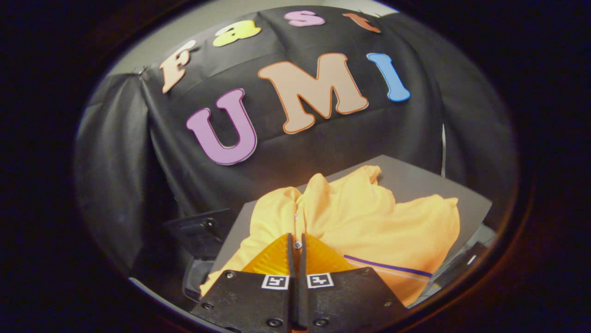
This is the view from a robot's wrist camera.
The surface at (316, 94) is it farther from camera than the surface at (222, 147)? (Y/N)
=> N
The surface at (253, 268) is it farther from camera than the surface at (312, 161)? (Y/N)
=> N
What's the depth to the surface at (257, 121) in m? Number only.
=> 0.488
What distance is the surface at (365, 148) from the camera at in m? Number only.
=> 0.541
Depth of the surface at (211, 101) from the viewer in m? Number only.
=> 0.444
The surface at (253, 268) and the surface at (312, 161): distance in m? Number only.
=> 0.498
